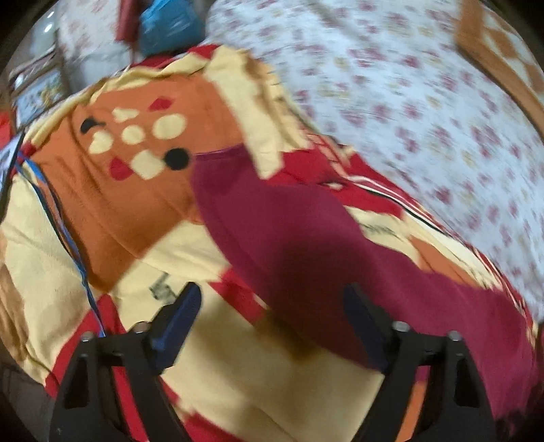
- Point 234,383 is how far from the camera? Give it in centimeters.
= 11
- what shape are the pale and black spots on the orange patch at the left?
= They are roundish dots.
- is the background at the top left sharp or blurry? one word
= Blurry
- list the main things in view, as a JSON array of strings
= ["black gripper fingers", "dark red cloth", "patterned yellow, red and orange fabric", "white fabric with floral print", "blue cable"]
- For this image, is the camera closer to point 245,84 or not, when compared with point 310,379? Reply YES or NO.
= NO
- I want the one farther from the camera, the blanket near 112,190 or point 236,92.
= point 236,92
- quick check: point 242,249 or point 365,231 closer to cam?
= point 242,249
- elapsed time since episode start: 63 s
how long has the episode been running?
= The episode has been running for 63 s.
